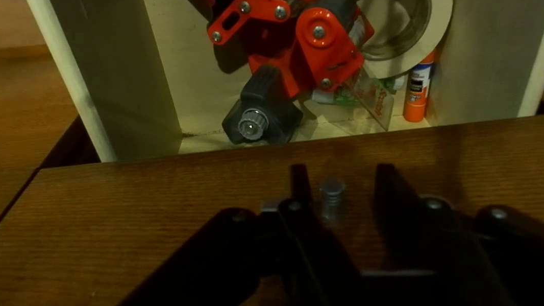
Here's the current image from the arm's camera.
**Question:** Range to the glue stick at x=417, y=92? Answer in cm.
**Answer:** 39.8 cm

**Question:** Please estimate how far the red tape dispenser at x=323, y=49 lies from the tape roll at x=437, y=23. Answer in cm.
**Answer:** 13.0 cm

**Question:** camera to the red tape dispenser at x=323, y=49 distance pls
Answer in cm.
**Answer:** 28.1 cm

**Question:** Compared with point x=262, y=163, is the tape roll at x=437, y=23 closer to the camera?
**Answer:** No

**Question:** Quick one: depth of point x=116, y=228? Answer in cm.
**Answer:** 18.4 cm

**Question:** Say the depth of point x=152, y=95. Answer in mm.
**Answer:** 351 mm

